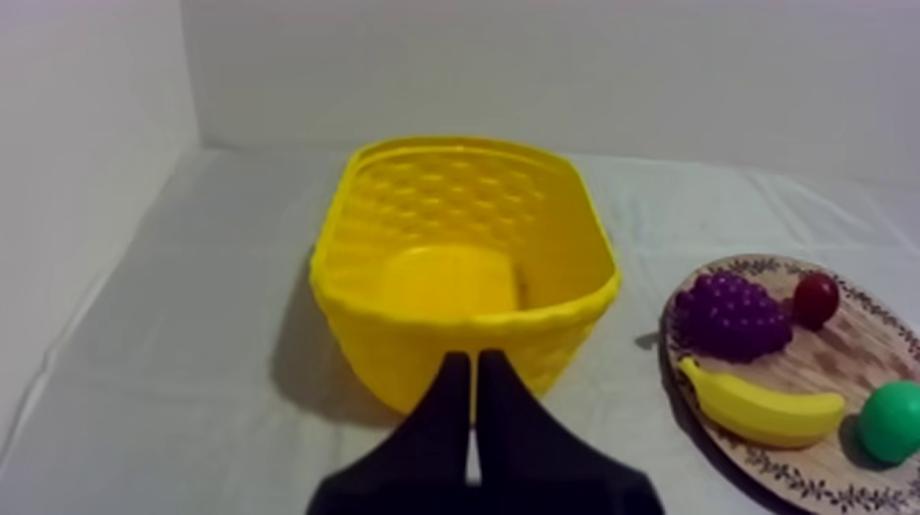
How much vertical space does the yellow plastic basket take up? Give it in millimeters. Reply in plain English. Its top is 114 mm up.
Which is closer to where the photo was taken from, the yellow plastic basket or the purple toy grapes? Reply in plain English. Looks like the purple toy grapes.
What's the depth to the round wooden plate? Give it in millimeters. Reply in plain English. Somewhere near 418 mm.
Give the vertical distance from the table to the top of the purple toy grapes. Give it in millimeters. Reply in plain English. It reaches 55 mm.
